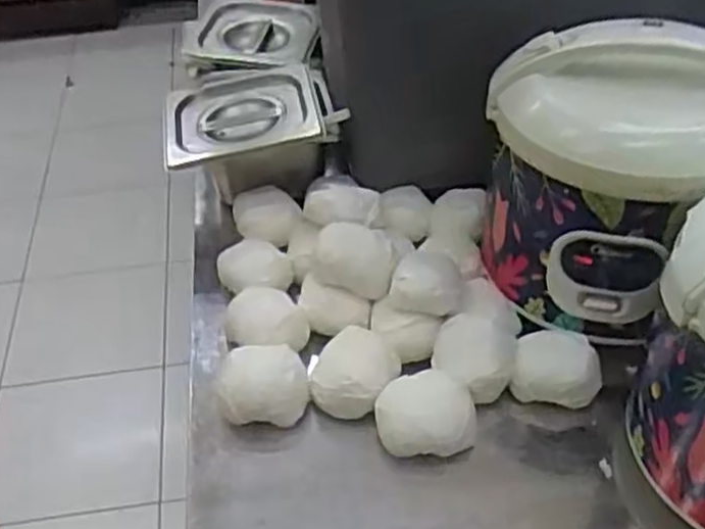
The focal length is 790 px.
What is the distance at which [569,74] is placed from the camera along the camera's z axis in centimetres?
70.1

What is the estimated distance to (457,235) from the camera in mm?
850

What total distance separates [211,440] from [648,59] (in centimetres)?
49.8

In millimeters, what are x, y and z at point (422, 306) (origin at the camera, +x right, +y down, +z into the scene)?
(65, 40, 735)

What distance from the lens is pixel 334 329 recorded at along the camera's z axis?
2.498 ft

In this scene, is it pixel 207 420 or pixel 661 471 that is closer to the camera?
pixel 661 471

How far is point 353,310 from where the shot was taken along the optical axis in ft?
2.509

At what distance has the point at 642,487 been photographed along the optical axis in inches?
25.24

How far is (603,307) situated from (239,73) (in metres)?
0.500

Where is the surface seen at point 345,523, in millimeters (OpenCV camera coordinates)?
(-6, 213, 636)

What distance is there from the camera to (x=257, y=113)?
0.911 meters

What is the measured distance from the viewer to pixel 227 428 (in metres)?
0.703

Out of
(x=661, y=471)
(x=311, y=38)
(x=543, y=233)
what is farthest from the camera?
(x=311, y=38)

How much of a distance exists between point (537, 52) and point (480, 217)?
0.191 meters

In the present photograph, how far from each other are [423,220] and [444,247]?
3.9cm

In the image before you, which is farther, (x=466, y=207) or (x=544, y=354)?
(x=466, y=207)

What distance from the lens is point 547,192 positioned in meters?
0.658

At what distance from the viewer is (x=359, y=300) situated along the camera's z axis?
0.772m

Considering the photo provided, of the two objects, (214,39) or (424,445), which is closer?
(424,445)

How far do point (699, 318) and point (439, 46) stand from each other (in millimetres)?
547

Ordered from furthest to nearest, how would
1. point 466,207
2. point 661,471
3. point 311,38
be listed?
1. point 311,38
2. point 466,207
3. point 661,471

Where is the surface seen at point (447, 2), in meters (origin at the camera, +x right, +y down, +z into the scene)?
(0.101, -0.275, 0.883)

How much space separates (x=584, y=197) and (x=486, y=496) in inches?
10.06
